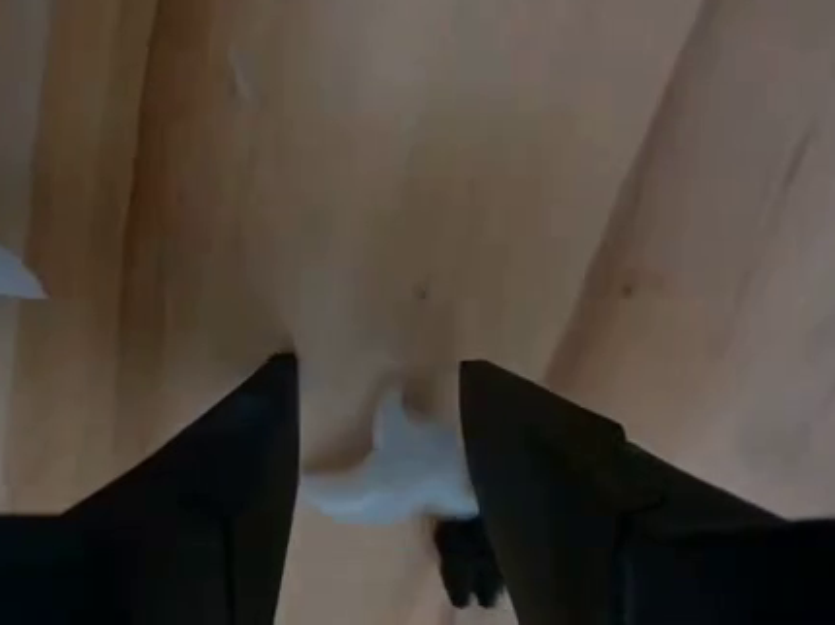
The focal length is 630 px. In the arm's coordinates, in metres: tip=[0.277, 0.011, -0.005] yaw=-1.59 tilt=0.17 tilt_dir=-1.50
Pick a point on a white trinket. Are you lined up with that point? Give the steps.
White trinket: pixel (379, 474)
Where the gripper would land: (389, 379)
Offset right in the picture ≈ -0.001 m
Offset up in the picture ≈ -0.022 m
Picture right, in the arm's axes = (cos(yaw), sin(yaw)) = (cos(-1.59), sin(-1.59)) = (-0.019, -1.000)
Picture up, in the arm's axes = (-sin(yaw), cos(yaw)) = (1.000, -0.019)
Move = offset right × picture right + offset up × picture up = -0.001 × (-0.019, -1.000) + (-0.022) × (1.000, -0.019) = (-0.022, 0.001) m
Target = tip + move = (0.277, 0.011) + (-0.022, 0.001) = (0.255, 0.012) m
Length of the move = √((-0.022)² + 0.001²) = 0.022 m
Lined up (within 0.02 m)? 0.022 ≥ 0.02, so no
